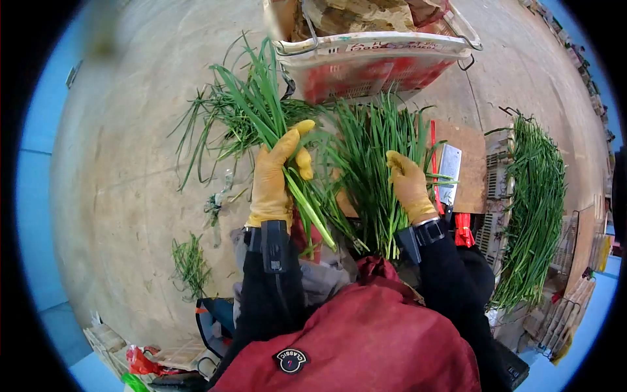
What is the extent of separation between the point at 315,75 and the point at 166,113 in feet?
2.66

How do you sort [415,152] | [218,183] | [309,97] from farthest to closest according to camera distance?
[218,183], [309,97], [415,152]

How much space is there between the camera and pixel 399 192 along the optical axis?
0.37 metres

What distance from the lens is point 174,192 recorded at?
29.73 inches

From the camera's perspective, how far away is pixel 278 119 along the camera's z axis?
26.5 centimetres

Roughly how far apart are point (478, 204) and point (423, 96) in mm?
573

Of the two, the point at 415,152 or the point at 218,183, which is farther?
the point at 218,183

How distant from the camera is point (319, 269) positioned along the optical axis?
12.91 inches

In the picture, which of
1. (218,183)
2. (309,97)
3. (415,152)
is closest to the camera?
(415,152)

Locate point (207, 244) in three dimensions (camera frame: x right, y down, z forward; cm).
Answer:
(-51.2, 20.7, 76.5)

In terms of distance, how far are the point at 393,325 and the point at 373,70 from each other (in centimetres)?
68.1

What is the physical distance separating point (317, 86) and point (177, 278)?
3.524 ft

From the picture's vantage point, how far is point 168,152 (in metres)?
0.75

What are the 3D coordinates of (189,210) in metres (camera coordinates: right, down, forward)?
(-0.599, 0.057, 0.758)

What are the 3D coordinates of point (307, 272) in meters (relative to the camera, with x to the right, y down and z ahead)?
(-0.027, 0.125, 0.320)

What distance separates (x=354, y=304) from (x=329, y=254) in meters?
0.16

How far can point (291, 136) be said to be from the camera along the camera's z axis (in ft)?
0.84

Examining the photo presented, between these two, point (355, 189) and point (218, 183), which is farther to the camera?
point (218, 183)

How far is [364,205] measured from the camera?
0.49m

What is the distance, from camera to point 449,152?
49.0cm

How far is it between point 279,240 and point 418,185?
0.28 meters

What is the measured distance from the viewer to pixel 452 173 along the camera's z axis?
0.49 meters
